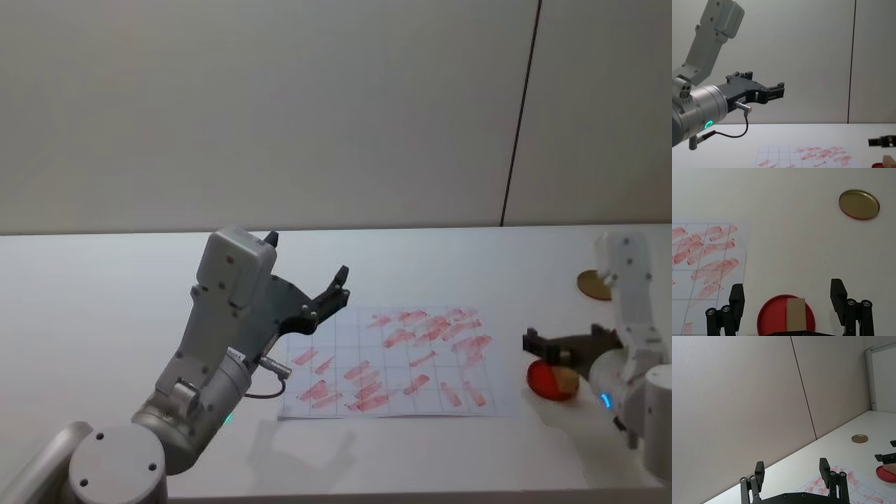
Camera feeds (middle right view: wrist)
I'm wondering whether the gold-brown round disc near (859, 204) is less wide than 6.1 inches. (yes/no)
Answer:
yes
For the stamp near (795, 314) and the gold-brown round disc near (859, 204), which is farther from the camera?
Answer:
the gold-brown round disc
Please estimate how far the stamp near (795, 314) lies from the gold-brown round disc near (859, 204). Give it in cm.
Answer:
21.1 centimeters
